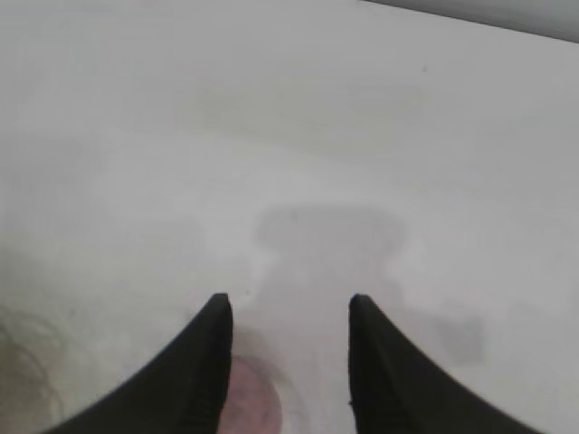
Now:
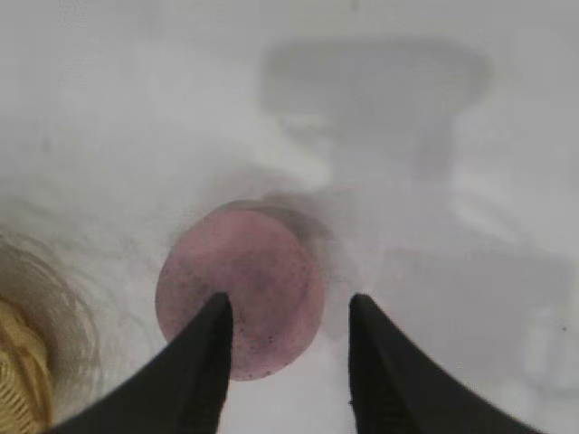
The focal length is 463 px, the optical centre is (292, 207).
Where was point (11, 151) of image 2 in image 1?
[42, 317]
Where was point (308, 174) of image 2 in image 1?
[267, 328]
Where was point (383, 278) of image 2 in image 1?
[323, 406]
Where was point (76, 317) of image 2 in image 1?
out of view
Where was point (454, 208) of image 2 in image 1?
hidden
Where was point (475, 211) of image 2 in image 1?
hidden
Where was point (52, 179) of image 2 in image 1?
[73, 338]
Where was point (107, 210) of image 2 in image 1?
[113, 361]
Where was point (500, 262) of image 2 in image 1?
hidden
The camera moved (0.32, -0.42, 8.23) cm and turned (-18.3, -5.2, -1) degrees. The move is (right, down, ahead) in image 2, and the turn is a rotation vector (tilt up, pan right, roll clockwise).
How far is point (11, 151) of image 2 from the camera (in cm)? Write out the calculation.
In image 1: (42, 317)
Lens distortion: small
Without the rotation = (42, 317) rotated by (18.3, 5.2, 1) degrees = (98, 162)
Disparity in x = 98 - 11 = 87 px
Pixels from centre = 98 - 292 = -194 px
Depth = (focal length * move right - pixels from centre * move ahead) / disparity = (463 * 0.32 - (-194) * 8.23) / 87 = (148.16 - (-1596.62)) / 87 = 1744.78 / 87 = 20.1 cm
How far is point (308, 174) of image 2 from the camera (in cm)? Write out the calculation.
In image 1: (267, 328)
Lens distortion: small
Without the rotation = (267, 328) rotated by (18.3, 5.2, 1) degrees = (309, 177)
Disparity in y = 177 - 174 = 3 px, too small to triangulate
Depth by eye ≈ 17.8 cm
